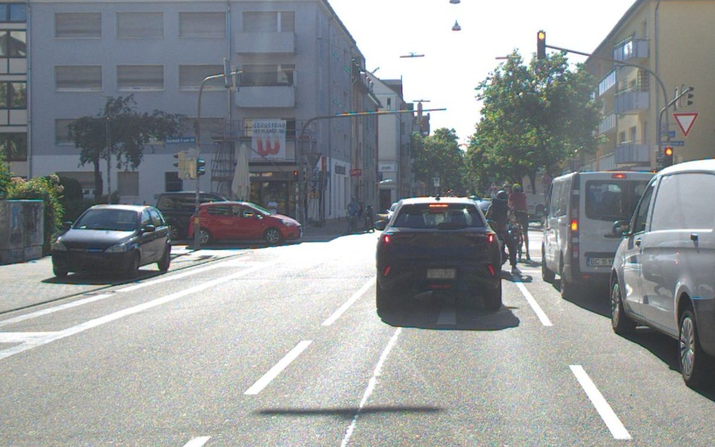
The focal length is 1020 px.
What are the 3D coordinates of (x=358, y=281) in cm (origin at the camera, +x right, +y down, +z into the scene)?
(3, 103, 1920)

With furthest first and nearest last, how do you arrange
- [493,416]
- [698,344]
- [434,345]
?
[434,345]
[698,344]
[493,416]

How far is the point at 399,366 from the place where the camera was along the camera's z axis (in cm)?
937

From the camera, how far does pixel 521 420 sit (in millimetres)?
7100

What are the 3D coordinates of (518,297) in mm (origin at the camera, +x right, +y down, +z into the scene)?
(2518, 1097, 15772)

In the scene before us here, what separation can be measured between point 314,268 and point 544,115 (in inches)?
1623

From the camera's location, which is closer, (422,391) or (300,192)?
(422,391)

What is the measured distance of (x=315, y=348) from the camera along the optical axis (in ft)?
35.0

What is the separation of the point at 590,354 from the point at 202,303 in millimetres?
7491

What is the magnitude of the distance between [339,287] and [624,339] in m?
7.43

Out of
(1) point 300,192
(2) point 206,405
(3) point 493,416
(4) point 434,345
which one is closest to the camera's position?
(3) point 493,416

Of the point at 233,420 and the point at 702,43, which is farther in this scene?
the point at 702,43

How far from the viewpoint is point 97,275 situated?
21433 millimetres

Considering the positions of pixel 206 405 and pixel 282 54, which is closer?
pixel 206 405

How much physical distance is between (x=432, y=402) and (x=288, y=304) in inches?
303

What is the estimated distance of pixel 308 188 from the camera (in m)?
56.7

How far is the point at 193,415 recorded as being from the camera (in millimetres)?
7521

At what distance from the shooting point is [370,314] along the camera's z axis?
13682mm

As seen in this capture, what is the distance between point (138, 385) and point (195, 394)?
0.70 metres

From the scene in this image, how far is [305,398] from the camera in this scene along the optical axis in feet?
26.3

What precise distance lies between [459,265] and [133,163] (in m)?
46.4

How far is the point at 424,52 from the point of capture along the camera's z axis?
184 feet

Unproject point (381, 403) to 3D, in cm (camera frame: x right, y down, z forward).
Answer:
(19, 129, 768)
